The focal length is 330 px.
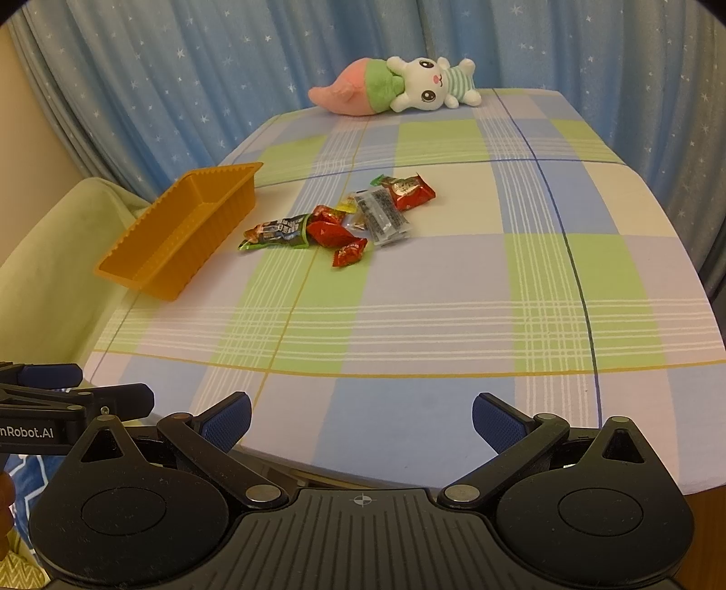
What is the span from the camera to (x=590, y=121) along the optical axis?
713 millimetres

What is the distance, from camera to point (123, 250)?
18.40 inches

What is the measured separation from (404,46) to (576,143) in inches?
19.57

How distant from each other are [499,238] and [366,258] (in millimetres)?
149

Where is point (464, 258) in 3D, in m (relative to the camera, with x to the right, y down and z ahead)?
(0.107, -0.058, 0.339)

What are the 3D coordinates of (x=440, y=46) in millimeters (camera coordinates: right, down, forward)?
(199, -676, 640)

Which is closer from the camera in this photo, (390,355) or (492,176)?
(390,355)

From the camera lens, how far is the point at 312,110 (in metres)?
0.773

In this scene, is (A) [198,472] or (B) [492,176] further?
(B) [492,176]

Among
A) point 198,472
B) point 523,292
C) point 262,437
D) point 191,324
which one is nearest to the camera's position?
point 198,472

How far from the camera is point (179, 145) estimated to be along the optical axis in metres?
1.058

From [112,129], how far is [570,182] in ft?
4.969

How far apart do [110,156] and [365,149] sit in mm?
1235

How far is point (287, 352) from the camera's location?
32.1 cm

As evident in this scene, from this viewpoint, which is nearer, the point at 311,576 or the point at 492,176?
the point at 311,576

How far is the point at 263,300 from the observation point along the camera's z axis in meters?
0.374

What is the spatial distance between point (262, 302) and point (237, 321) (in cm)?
3.6

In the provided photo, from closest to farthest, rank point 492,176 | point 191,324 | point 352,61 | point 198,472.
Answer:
point 198,472
point 191,324
point 492,176
point 352,61

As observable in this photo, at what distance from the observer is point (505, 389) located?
0.245m

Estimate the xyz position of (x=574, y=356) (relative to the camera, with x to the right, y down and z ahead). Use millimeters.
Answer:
(177, 35, 243)

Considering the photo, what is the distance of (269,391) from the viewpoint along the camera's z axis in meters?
0.298

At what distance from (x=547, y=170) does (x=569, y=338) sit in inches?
11.24

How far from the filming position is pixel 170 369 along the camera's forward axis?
13.53 inches
